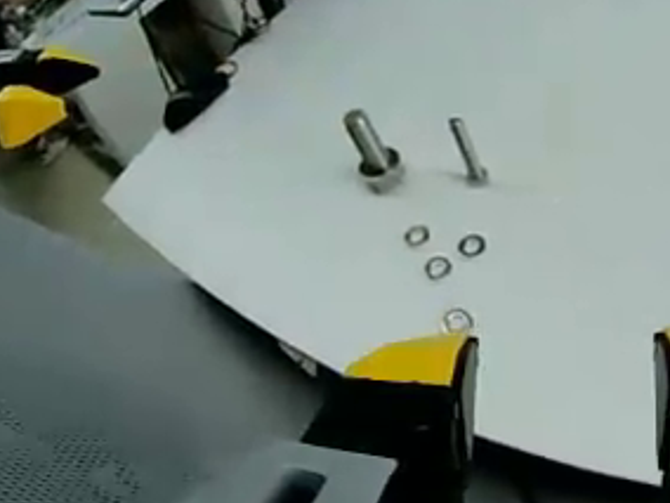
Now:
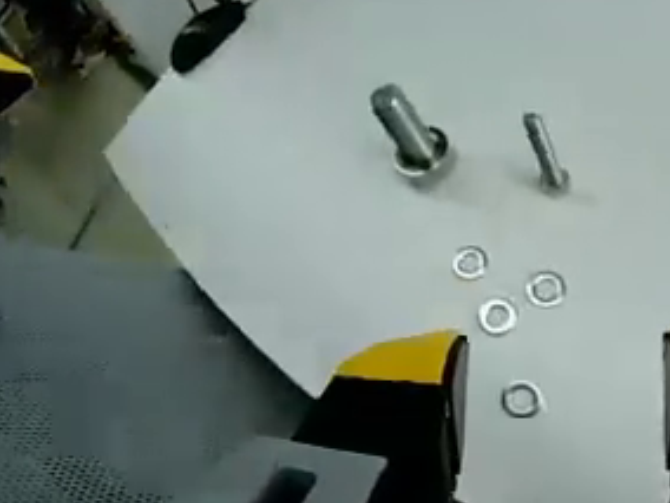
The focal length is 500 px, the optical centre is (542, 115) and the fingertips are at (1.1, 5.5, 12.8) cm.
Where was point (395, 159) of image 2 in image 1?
[358, 171]
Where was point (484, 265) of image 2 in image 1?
[428, 238]
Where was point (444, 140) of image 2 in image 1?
[396, 156]
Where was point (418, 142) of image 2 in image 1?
[377, 155]
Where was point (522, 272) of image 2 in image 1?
[457, 239]
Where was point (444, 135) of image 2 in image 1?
[396, 153]
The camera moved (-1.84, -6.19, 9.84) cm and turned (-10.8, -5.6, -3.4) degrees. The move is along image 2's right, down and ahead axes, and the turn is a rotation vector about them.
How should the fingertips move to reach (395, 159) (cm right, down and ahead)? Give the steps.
Match in image 1: (358, 171)
Lens distortion: small
With the camera's turn undone = (358, 171) rotated by (10.8, 5.6, 3.4) degrees = (412, 67)
Disparity in y = 67 - 159 = -92 px
Pixels from centre = 67 - 115 = -48 px
Depth = (focal length * move down - pixels from centre * move ahead) / disparity = (500 * (-6.19) - (-48) * 9.84) / (-92) = (-3095 - (-472.32)) / (-92) = -2622.68 / (-92) = 28.5 cm
Right of the camera ~ -8.7 cm
Down from the camera ~ 2.6 cm
Offset = (right, down, depth) - fingertips = (-8.7, 2.6, 28.5) - (1.1, 5.5, 12.8) = (-9.8, -2.9, 15.7) cm
If I closed now, would that point be between the fingertips? no
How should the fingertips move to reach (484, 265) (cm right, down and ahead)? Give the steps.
Match in image 1: (428, 238)
Lens distortion: small
With the camera's turn undone = (428, 238) rotated by (10.8, 5.6, 3.4) degrees = (477, 135)
Disparity in y = 135 - 265 = -130 px
Pixels from centre = 135 - 115 = 20 px
Depth = (focal length * move down - pixels from centre * move ahead) / disparity = (500 * (-6.19) - 20 * 9.84) / (-130) = (-3095 - 196.8) / (-130) = -3291.8 / (-130) = 25.3 cm
Right of the camera ~ -3.0 cm
Down from the camera ~ 7.9 cm
Offset = (right, down, depth) - fingertips = (-3.0, 7.9, 25.3) - (1.1, 5.5, 12.8) = (-4.1, 2.4, 12.5) cm
If I closed now, would that point be between the fingertips? no
